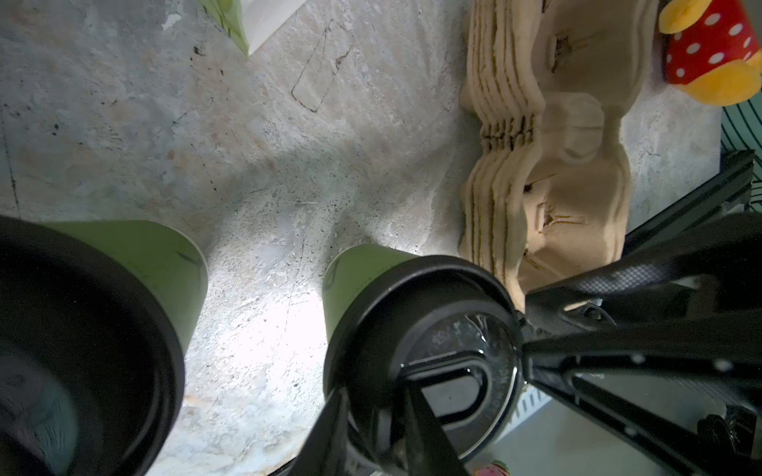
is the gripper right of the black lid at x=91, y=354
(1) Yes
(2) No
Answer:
1
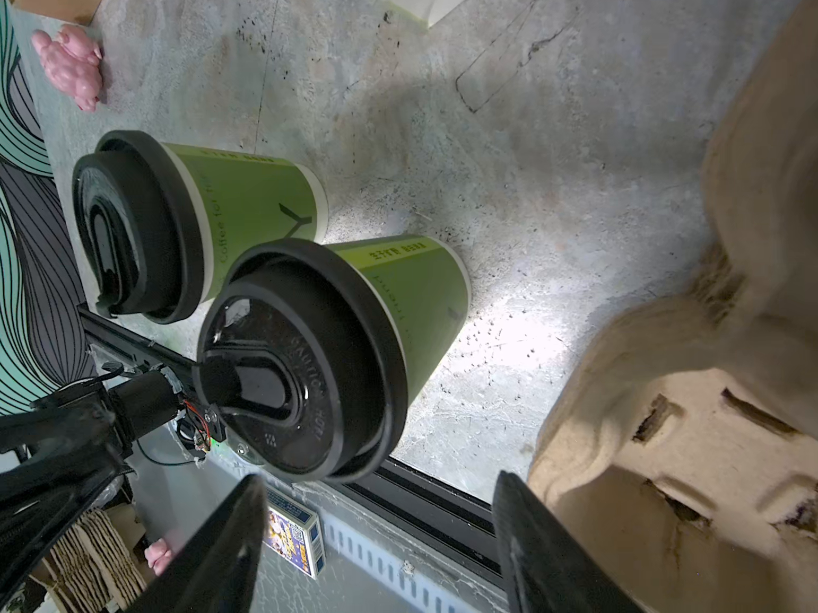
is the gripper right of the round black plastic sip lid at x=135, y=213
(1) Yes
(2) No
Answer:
1
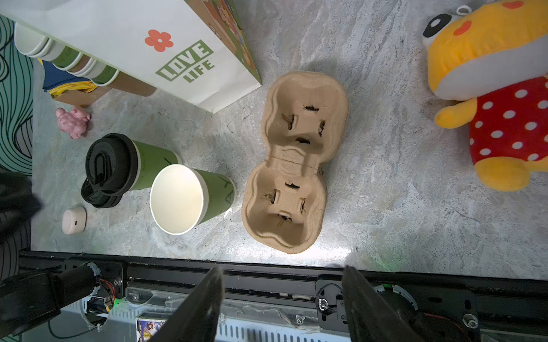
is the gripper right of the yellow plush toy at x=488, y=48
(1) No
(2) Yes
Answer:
1
